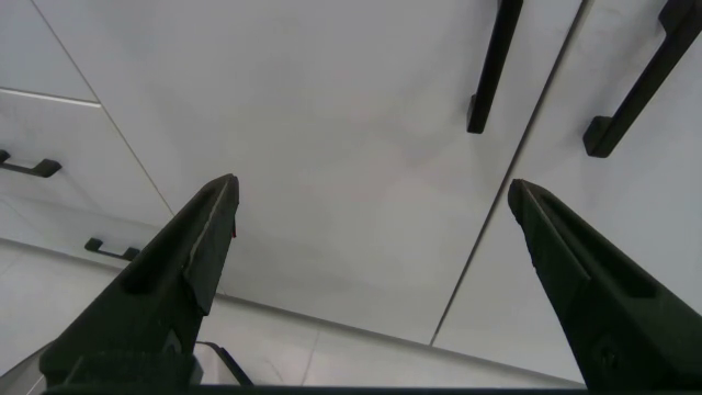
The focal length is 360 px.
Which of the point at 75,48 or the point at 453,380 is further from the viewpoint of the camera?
the point at 453,380

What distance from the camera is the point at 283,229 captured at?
433 mm

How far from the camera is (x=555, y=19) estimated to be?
0.204 m

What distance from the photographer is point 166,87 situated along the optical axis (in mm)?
317

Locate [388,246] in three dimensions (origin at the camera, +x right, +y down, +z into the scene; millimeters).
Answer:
(45, 57, 401)

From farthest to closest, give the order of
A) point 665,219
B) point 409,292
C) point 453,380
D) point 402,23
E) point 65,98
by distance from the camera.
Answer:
point 453,380 > point 409,292 > point 65,98 > point 665,219 > point 402,23

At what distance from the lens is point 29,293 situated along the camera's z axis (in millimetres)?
737

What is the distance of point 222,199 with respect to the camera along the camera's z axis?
10.9cm

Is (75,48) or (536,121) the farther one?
(75,48)

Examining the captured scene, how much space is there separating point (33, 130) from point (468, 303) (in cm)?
55.6

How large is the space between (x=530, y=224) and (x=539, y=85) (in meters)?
0.160

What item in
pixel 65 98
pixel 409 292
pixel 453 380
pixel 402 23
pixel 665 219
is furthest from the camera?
pixel 453 380

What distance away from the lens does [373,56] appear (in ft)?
0.813

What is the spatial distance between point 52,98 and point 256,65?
247 millimetres

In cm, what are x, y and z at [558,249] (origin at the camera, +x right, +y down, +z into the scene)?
(5.5, 1.4, 9.4)

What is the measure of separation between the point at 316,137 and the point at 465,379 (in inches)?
19.42

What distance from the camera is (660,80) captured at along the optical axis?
0.614 feet

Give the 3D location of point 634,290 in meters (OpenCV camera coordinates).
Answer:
(0.062, 0.021, 0.078)

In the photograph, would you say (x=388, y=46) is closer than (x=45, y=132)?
Yes

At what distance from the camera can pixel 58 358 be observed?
6.1 cm

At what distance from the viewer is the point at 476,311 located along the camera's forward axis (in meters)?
0.451

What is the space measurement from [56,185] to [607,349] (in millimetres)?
646

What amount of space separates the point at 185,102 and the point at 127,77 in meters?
0.054
